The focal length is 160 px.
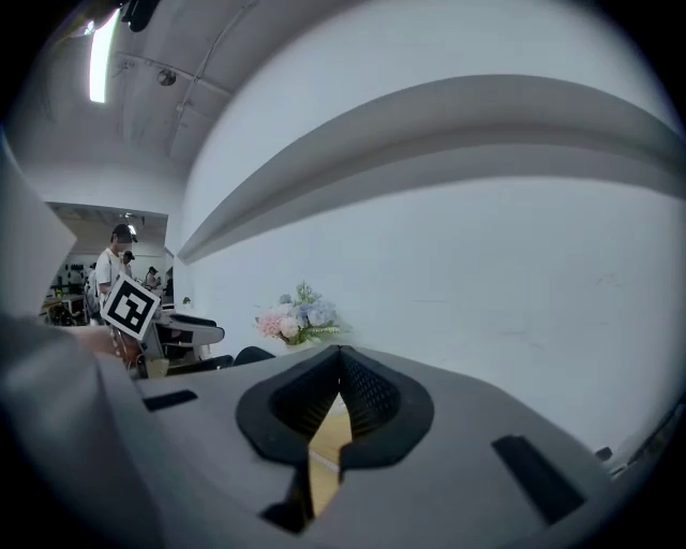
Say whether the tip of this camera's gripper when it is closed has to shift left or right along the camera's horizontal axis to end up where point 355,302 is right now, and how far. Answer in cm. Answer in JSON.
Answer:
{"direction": "right", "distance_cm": 4.2}

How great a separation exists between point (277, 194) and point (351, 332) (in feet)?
2.097

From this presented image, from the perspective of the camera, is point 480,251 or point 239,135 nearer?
point 480,251

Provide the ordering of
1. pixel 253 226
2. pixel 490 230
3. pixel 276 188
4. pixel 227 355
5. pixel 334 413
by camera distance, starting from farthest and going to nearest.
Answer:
pixel 227 355
pixel 253 226
pixel 276 188
pixel 334 413
pixel 490 230

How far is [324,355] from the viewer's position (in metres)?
0.093

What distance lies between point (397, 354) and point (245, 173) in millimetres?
784

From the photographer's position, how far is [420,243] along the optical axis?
1.200ft

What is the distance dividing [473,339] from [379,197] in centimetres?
42.8

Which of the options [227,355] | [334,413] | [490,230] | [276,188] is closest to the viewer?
[490,230]

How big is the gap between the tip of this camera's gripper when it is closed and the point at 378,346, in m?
0.362

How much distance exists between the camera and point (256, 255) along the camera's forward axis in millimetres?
721

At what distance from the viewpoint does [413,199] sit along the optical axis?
0.373 m

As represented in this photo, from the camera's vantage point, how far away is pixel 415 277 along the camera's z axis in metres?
0.372

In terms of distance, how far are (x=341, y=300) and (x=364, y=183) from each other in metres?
0.354

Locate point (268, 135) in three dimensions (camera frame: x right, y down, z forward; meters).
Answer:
(-0.262, -0.470, 0.442)

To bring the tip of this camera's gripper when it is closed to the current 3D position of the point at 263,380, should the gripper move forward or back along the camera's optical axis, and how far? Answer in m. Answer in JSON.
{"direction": "back", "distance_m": 0.044}

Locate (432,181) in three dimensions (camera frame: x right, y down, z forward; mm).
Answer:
(223, -219, 345)

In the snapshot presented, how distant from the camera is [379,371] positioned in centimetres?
7.4

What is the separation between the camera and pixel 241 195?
0.606 meters

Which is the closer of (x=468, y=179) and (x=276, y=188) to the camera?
(x=468, y=179)

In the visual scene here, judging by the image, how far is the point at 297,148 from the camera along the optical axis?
1.281 ft

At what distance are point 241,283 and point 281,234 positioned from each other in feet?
1.367

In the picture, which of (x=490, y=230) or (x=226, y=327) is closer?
(x=490, y=230)

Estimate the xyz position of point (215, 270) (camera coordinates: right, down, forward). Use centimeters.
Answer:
(-96.7, 1.1, 104.5)

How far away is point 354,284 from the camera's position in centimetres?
45.6

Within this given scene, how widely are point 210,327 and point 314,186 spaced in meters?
0.525

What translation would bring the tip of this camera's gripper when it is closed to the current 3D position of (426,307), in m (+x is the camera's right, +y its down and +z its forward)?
(0.206, 0.038, 0.251)
